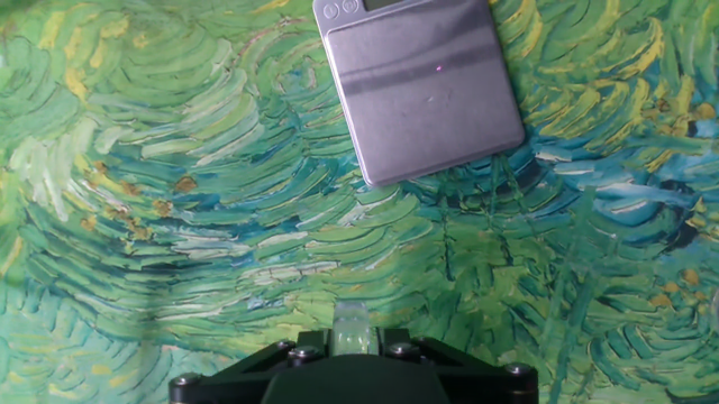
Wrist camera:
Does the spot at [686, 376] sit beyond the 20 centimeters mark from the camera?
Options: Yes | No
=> Yes
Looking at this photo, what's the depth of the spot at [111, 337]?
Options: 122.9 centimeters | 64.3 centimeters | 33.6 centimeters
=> 33.6 centimeters
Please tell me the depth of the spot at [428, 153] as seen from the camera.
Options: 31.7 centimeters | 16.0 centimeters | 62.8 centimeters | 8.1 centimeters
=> 31.7 centimeters
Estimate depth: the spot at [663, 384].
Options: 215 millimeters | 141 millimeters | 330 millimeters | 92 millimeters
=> 330 millimeters
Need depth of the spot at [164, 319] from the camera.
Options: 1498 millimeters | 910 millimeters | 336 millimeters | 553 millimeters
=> 336 millimeters
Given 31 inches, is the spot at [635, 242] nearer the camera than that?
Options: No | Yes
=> Yes
